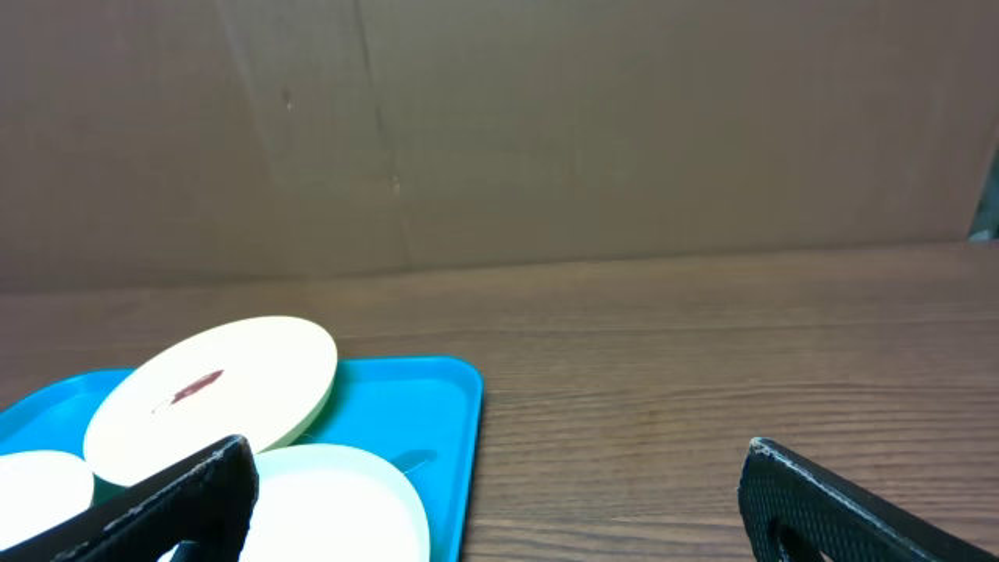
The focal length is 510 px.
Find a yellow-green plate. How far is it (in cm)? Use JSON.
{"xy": [214, 397], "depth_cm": 42.2}
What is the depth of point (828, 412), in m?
0.341
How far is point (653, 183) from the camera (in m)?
0.565
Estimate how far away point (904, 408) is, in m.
0.336
